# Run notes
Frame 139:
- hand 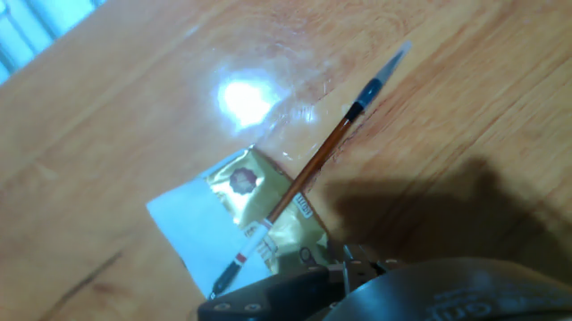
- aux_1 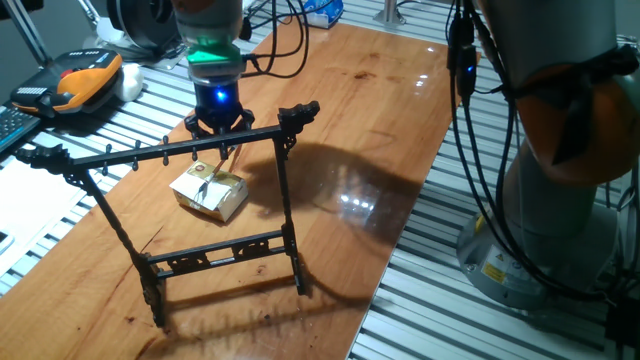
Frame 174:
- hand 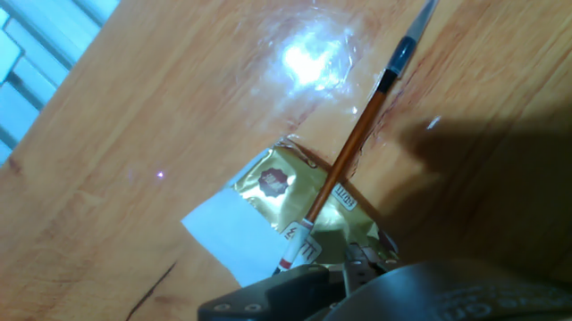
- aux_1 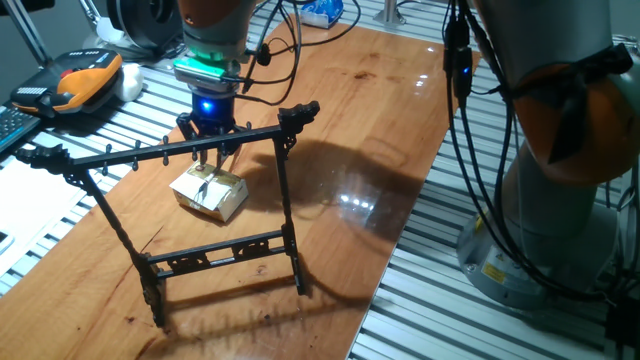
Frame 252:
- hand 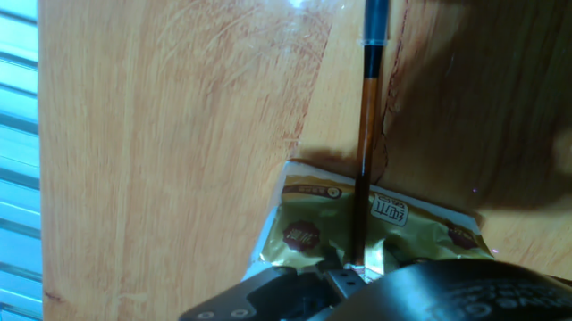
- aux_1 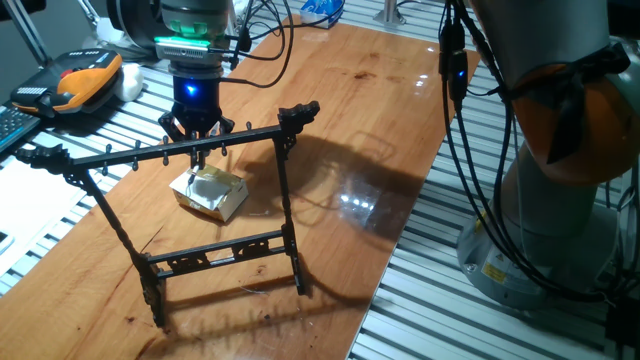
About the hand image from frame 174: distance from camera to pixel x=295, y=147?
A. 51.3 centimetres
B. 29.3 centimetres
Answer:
B
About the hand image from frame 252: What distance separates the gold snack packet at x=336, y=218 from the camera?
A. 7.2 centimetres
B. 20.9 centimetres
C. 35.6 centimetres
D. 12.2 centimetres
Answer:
B
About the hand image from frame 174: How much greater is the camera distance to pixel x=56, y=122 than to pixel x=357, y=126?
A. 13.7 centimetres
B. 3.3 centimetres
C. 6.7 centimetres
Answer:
C
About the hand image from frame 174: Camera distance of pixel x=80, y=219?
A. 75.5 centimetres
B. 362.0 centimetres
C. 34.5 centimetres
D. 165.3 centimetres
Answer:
C
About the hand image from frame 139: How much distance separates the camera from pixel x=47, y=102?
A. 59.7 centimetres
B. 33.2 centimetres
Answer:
B
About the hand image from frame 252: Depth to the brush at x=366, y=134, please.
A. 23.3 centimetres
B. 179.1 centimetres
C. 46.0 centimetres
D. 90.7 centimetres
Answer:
A
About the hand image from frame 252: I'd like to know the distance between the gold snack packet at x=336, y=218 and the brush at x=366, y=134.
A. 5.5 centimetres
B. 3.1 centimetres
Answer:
A
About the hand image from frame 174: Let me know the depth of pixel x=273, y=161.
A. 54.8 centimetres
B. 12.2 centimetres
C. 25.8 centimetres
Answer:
C
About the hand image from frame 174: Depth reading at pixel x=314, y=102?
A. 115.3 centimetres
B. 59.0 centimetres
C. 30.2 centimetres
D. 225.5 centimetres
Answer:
C
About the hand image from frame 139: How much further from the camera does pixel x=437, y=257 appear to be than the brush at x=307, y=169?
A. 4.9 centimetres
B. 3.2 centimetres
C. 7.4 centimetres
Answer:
A
